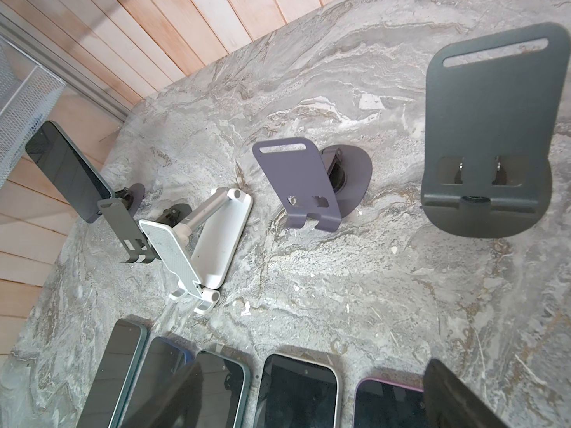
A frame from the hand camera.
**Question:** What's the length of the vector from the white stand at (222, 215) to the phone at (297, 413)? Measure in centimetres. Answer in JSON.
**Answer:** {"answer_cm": 21.8}

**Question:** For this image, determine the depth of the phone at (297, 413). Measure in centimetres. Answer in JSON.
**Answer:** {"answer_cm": 19.3}

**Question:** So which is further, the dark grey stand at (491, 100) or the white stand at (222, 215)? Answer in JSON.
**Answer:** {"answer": "white stand"}

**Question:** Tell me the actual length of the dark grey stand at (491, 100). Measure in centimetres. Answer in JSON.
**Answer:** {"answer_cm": 11.8}

